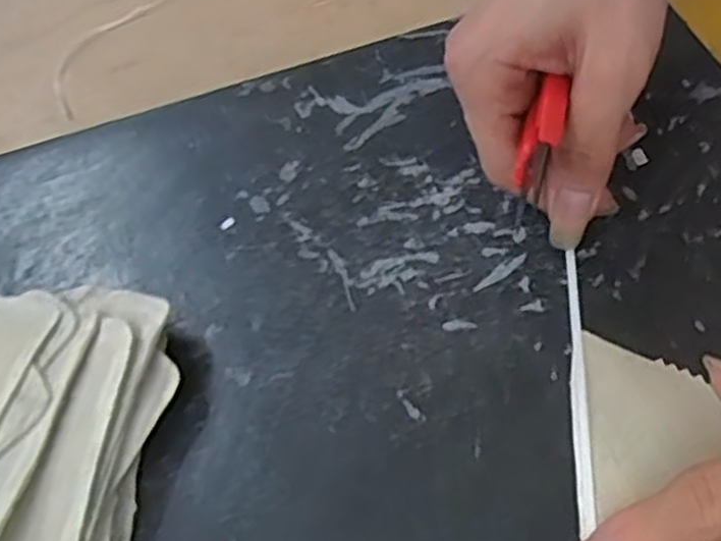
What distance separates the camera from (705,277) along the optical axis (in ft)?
0.861

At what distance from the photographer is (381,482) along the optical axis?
24.9cm

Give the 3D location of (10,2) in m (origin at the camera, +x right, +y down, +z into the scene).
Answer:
(-0.172, -0.137, 0.428)

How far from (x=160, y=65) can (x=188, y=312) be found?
6.01 inches

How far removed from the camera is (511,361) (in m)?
0.261

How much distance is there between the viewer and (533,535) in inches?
9.20

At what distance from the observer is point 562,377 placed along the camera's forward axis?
254mm

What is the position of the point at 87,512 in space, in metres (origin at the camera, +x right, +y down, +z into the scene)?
(-0.068, 0.061, 0.239)

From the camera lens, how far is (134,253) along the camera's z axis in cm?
30.5

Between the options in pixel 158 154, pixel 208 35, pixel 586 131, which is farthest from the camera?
pixel 208 35

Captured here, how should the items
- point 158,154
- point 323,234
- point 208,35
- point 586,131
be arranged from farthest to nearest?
point 208,35 > point 158,154 > point 323,234 > point 586,131

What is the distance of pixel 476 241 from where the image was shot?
11.25 inches

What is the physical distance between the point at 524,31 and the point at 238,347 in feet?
0.454

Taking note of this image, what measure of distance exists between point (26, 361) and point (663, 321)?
0.634ft

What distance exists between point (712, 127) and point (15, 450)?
25.4cm

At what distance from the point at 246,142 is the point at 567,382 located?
0.157 m

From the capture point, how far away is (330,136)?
1.055 ft

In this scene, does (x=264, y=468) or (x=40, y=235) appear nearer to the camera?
(x=264, y=468)

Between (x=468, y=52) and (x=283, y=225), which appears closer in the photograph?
(x=468, y=52)

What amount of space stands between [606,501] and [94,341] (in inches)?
6.20

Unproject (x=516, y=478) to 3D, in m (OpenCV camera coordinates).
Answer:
(0.047, 0.060, 0.243)

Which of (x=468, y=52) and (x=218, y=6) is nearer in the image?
(x=468, y=52)

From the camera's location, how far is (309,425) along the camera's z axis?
26.2 cm
